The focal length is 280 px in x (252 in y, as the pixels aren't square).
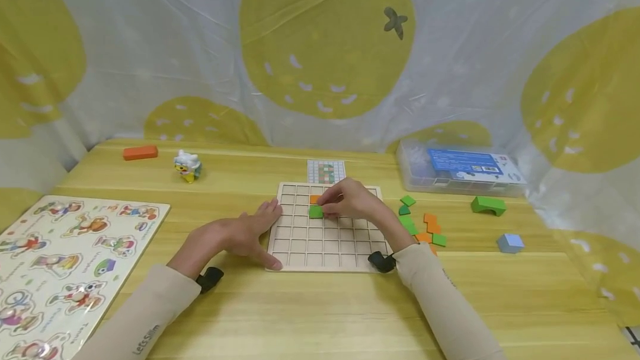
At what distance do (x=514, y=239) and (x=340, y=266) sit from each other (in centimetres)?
34.4

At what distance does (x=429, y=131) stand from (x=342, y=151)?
0.225m

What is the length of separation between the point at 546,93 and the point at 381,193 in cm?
43.7

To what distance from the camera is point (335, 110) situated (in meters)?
0.631

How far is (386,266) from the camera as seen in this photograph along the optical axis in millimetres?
459

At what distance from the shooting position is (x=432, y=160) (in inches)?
25.48

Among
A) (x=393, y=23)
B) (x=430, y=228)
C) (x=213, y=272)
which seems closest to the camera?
(x=213, y=272)

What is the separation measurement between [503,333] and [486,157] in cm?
44.3

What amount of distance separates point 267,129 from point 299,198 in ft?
0.709

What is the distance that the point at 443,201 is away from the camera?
2.000 ft

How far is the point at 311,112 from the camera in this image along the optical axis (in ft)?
2.101

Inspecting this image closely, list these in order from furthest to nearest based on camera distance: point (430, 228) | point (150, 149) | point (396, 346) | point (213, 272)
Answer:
1. point (150, 149)
2. point (430, 228)
3. point (213, 272)
4. point (396, 346)

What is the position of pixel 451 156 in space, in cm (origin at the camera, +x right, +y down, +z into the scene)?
(32.3, -6.5, 66.8)

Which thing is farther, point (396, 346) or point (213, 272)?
point (213, 272)

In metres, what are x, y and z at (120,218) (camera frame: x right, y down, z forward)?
(-0.355, 0.076, 0.526)

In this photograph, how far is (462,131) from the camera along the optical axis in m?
0.669

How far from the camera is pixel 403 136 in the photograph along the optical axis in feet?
2.260

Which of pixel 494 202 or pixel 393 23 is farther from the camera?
pixel 494 202

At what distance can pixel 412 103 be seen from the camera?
618mm

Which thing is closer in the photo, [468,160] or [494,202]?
[494,202]

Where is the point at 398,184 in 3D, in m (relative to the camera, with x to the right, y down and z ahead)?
(0.184, 0.011, 0.642)

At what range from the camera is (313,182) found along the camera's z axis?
0.631 metres

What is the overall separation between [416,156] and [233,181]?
0.428 metres
